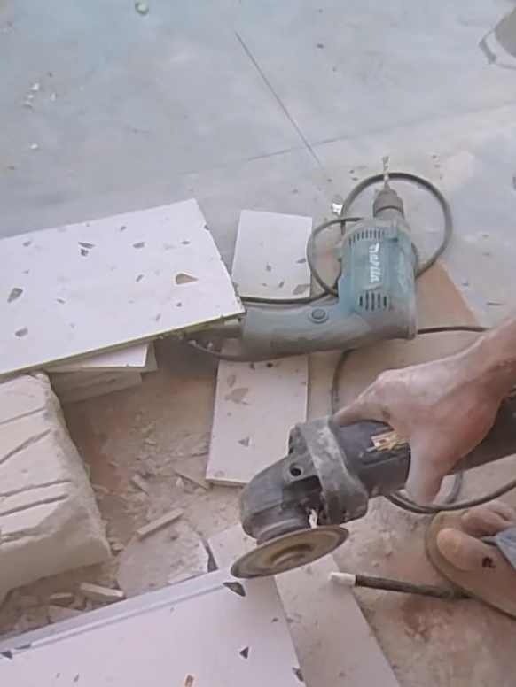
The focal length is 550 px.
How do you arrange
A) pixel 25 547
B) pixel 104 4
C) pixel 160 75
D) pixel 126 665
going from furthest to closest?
pixel 104 4
pixel 160 75
pixel 25 547
pixel 126 665

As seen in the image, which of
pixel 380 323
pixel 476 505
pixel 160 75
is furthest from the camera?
pixel 160 75

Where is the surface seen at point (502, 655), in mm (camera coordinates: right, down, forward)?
(214, 274, 486)

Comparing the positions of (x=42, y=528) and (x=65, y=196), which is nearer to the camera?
(x=42, y=528)

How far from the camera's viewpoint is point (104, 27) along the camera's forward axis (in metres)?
1.008

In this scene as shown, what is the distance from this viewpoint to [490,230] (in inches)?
30.88

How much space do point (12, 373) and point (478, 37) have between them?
1.088 meters

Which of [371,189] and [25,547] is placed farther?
[371,189]

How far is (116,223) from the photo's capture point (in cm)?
64.5

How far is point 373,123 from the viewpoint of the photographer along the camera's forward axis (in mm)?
908

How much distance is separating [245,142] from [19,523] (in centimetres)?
64.4

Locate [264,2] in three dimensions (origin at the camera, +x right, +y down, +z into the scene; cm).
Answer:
(1.3, -68.1, 110.3)

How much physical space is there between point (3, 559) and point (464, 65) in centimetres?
107.1

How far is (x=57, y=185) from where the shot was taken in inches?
32.29

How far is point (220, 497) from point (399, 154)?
604 mm

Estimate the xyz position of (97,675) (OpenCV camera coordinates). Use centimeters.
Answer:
(-11.0, 22.7, 37.8)

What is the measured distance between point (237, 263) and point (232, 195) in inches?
5.94

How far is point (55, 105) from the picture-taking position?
2.959 ft

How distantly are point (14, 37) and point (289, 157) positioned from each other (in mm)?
561

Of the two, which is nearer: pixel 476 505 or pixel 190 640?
pixel 190 640

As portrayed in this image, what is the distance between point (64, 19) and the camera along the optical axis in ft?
3.344

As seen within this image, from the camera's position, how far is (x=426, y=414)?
0.393 m

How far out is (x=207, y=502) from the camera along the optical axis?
550 mm
